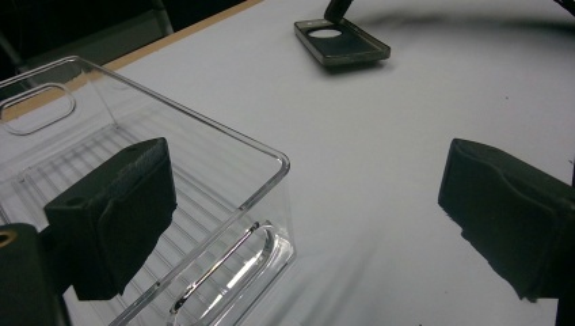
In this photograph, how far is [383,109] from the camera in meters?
0.282

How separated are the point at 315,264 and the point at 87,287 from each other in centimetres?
13.1

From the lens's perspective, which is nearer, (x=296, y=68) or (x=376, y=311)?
(x=376, y=311)

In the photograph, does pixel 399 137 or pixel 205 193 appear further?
pixel 399 137

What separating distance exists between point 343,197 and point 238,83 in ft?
0.680

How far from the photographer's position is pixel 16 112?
24.1cm

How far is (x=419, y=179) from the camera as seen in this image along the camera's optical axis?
0.215 meters

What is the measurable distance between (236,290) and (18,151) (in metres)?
0.248

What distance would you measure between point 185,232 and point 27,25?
1820 millimetres

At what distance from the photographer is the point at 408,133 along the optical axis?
9.95 inches

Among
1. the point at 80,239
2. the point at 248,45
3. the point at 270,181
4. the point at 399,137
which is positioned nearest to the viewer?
the point at 80,239

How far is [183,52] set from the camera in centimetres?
43.7

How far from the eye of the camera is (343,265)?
174 mm

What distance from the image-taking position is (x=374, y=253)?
0.580 feet

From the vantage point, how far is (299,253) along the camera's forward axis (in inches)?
7.19

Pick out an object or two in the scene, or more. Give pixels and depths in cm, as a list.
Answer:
- case [342,44]: 38.2 cm

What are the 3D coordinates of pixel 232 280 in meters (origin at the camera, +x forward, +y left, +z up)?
(0.138, 0.026, -0.055)

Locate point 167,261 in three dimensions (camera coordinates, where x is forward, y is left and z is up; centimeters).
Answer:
(18.8, 7.7, -6.3)
